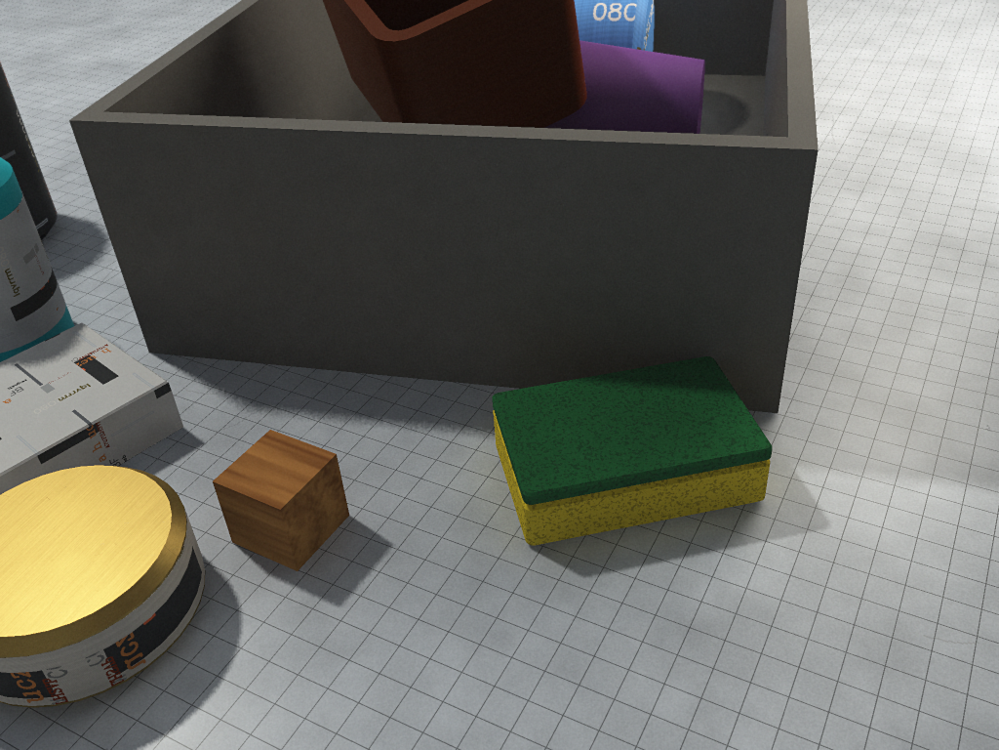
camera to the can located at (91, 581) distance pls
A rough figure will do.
12 inches

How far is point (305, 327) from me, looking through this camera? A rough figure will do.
17 inches

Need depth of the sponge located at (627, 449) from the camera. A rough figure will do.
14 inches

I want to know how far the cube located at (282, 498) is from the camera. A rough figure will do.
13 inches

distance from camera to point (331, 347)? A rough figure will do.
17 inches

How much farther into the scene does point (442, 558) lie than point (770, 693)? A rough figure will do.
2 inches

